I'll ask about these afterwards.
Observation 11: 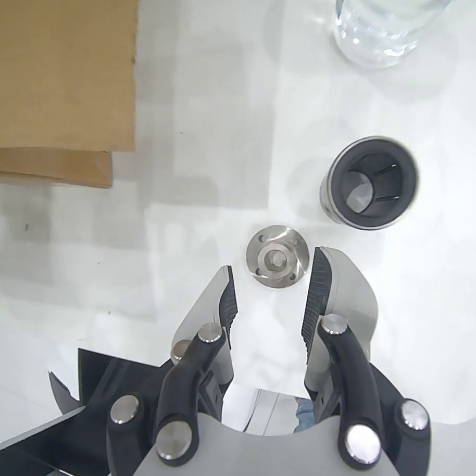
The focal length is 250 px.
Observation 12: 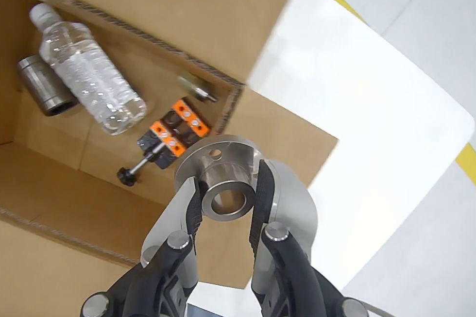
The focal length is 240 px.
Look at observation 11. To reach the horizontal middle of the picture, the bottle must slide left.
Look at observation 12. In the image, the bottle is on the left.
